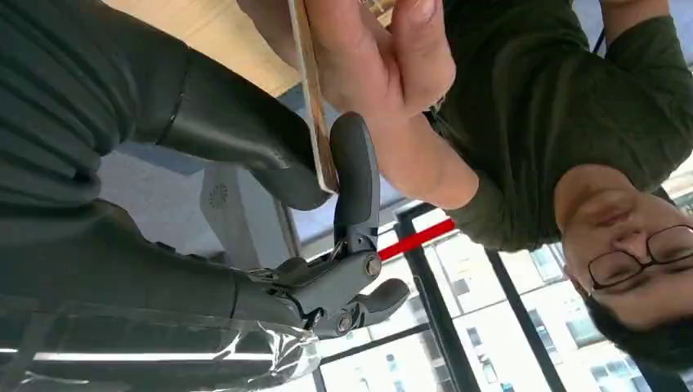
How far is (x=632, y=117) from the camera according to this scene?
1.719 feet

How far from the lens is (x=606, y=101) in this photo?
1.770 ft

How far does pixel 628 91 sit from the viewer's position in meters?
0.540

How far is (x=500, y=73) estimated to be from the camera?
62.1 cm

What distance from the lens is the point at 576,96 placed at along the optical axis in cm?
55.5

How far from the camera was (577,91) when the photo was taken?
1.827 ft

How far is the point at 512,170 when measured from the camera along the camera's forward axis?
59.2 cm

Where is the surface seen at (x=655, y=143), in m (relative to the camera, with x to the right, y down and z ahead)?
(0.454, -0.081, 0.514)

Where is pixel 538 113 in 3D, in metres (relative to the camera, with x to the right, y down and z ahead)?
(0.313, -0.140, 0.575)

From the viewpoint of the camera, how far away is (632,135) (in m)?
0.518
